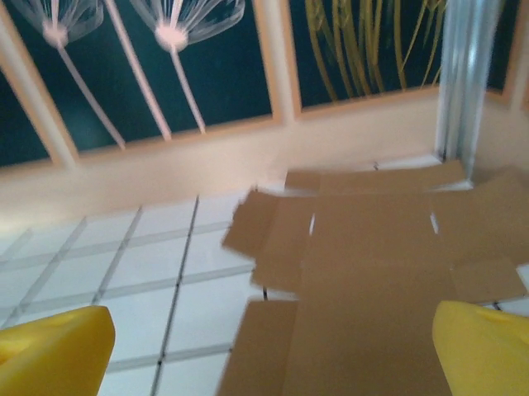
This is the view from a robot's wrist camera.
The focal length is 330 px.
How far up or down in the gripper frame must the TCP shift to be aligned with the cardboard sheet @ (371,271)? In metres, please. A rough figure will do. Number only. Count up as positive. -0.15
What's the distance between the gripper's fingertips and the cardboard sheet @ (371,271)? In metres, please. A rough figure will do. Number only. 0.27
